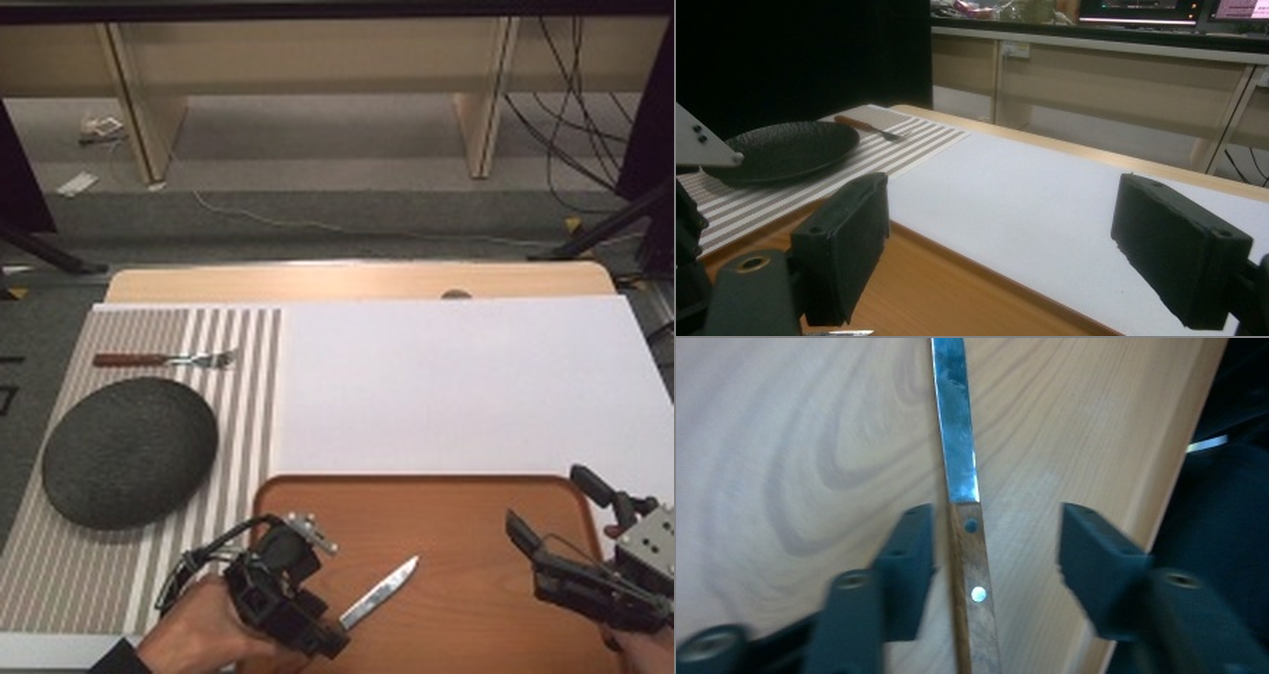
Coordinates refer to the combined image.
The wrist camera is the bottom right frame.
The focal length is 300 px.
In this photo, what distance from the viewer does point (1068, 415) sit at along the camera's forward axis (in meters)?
0.16

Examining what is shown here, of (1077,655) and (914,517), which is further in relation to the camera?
(1077,655)

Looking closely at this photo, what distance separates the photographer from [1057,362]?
164mm

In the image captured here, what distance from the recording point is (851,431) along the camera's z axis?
11.8 centimetres

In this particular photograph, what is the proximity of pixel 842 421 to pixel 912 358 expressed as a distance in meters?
0.04

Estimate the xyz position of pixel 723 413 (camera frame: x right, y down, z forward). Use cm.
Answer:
(-8.5, -3.2, 10.2)

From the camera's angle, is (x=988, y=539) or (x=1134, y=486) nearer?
(x=988, y=539)

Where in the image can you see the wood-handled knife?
[964, 511]

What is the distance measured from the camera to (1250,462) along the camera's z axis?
22.3 cm

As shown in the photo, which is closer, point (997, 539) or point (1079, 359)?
point (997, 539)

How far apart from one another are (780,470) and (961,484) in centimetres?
6.8

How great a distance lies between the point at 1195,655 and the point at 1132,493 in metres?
0.15

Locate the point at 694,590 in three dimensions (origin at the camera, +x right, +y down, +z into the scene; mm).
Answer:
(-88, 27, 96)

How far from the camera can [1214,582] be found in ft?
0.69

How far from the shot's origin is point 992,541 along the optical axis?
14.0 centimetres

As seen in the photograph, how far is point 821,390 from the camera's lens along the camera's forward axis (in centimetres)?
11.5

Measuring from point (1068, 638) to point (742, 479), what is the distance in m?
0.15

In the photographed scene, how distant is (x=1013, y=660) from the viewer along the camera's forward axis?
5.47 inches
